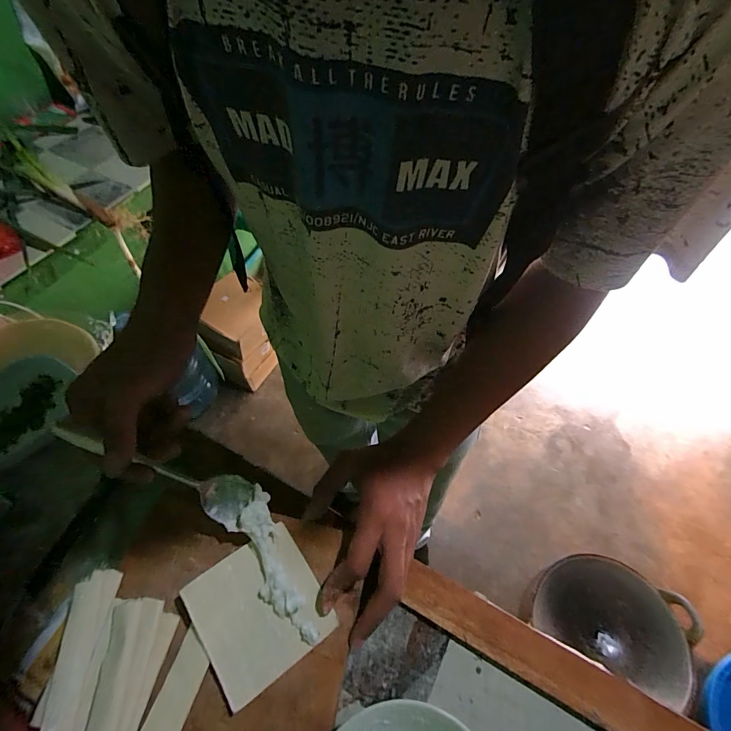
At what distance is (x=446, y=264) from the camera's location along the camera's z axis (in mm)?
271

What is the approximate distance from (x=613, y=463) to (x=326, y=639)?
1.300m

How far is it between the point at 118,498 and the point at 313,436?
49.4 centimetres

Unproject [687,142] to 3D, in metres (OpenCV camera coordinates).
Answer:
(0.174, -0.120, 0.200)

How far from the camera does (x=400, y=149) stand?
0.189 m

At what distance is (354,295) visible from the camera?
30.5 centimetres

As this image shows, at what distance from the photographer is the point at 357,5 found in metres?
0.149

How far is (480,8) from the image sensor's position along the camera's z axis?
0.145 metres

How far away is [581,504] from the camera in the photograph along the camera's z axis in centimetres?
119.6

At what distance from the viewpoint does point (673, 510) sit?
48.50 inches

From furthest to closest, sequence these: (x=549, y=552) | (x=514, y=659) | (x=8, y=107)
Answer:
(x=549, y=552) → (x=8, y=107) → (x=514, y=659)

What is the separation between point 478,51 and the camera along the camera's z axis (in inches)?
6.15

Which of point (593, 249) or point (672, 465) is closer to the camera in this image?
point (593, 249)

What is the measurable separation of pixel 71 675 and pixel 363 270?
0.385 m

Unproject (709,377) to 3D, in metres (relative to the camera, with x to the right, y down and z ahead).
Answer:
(1.418, 0.049, 1.529)

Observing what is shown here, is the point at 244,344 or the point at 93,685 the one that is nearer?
the point at 93,685

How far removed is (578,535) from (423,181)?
50.69 inches

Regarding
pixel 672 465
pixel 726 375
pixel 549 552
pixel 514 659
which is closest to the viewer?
pixel 514 659

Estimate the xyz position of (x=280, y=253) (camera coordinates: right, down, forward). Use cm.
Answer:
(-7.4, -9.8, 32.4)

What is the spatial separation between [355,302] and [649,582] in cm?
126.8

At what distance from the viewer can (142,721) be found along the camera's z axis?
0.921 feet

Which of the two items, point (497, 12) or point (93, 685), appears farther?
point (93, 685)

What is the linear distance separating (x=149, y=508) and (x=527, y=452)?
3.942ft
